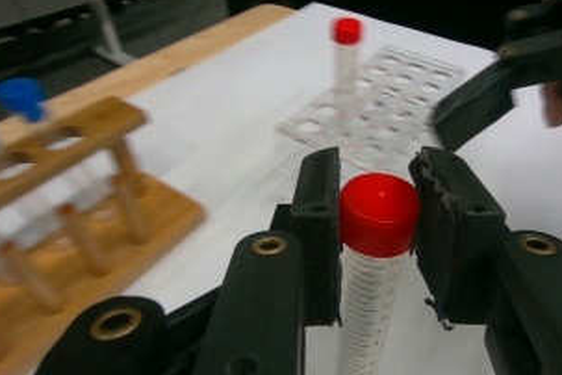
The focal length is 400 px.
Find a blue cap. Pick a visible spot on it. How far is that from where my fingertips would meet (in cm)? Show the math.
Where the fingertips would meet: pixel (375, 196), depth ≈ 11.4 cm
Blue cap: pixel (17, 91), depth ≈ 20.3 cm
Forward = object depth - fingertip depth = 20.3 - 11.4 = 8.9 cm
Right of the fingertips ≈ -17.4 cm
Down from the fingertips ≈ -4.7 cm
Straight-line distance = sqrt(forward^2 + right^2 + down^2) = sqrt(8.9^2 + (-17.4)^2 + (-4.7)^2) = 20.1 cm
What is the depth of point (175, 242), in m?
0.28
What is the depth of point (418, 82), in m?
0.33
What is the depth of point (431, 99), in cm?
30.8
